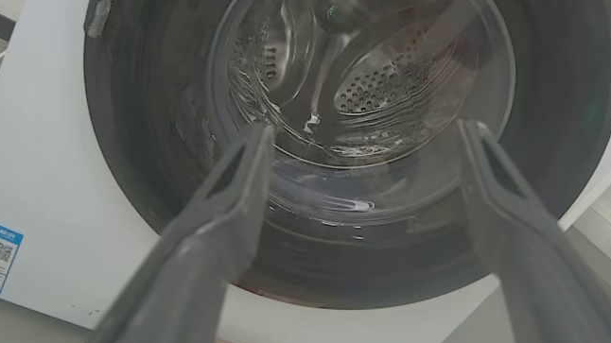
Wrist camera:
Ranking the spot at pixel (394, 322) and the spot at pixel (435, 230) by depth, the farther comes out as the spot at pixel (394, 322).
The segment joining the spot at pixel (435, 230) and the spot at pixel (195, 127) has a length of twenty-eight centimetres.
As far as I can tell, the spot at pixel (83, 60) is forty-two centimetres from the camera.
Comparing the spot at pixel (460, 12) with the spot at pixel (195, 127), the nearer to the camera is the spot at pixel (460, 12).
Measured from the camera, the spot at pixel (90, 171) is fifty-two centimetres away.
The z-distance from the camera to the spot at pixel (162, 116) is forty-six centimetres.
